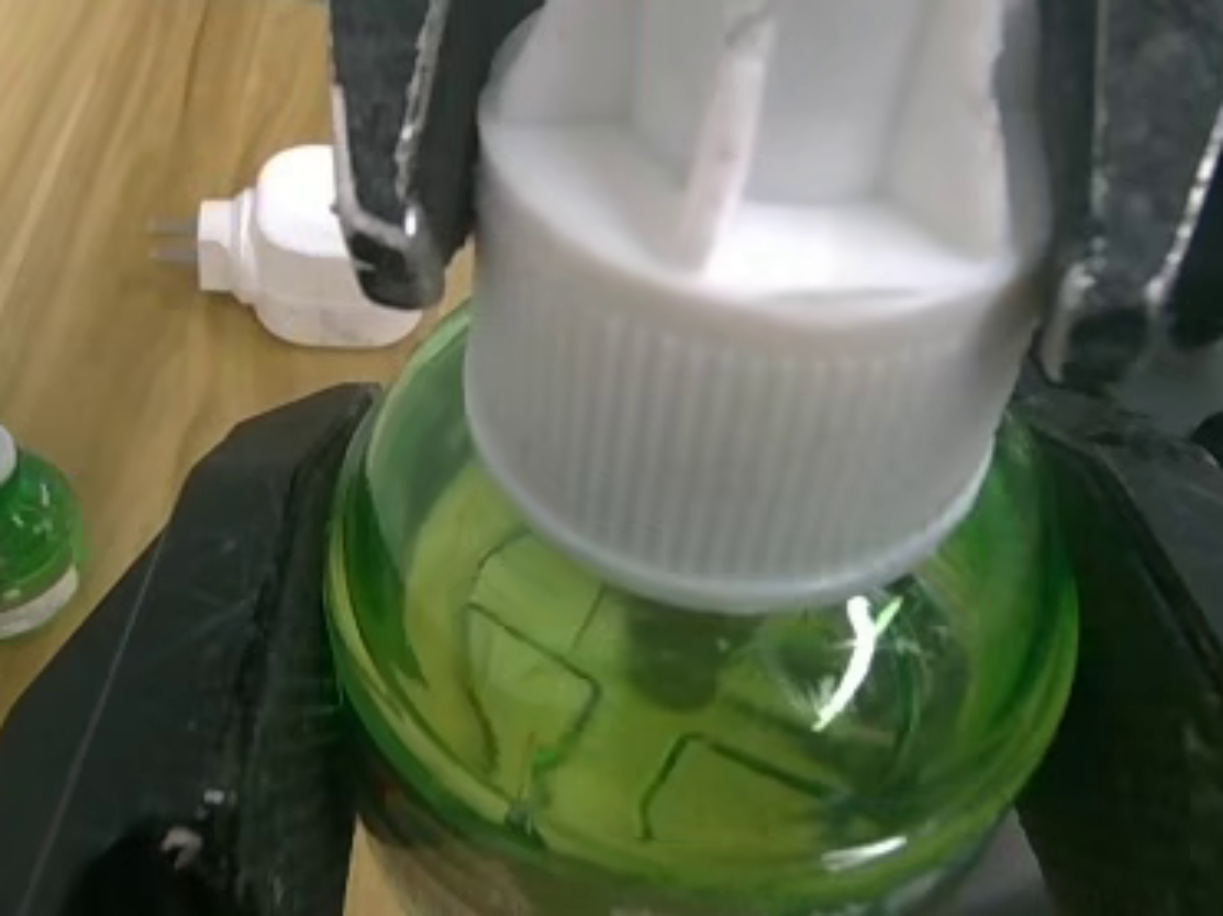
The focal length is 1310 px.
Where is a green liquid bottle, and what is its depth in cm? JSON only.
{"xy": [690, 710], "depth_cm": 6.4}
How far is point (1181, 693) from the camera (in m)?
0.06
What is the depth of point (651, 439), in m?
0.06
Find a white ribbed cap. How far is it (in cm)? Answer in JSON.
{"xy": [773, 149], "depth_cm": 5.4}
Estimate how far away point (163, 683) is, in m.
0.06
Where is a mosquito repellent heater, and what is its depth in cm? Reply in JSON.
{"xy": [311, 242], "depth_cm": 37.5}
